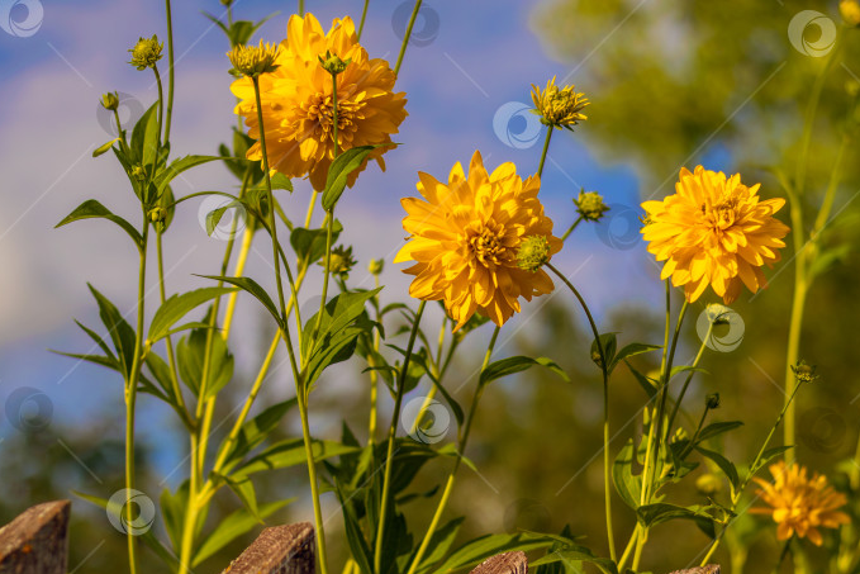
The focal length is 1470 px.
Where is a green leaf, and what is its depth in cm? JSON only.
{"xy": [489, 550], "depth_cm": 89.3}
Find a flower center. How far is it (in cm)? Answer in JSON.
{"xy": [326, 121], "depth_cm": 87.7}
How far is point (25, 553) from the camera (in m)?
0.690
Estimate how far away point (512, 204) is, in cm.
84.4
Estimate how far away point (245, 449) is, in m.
0.994
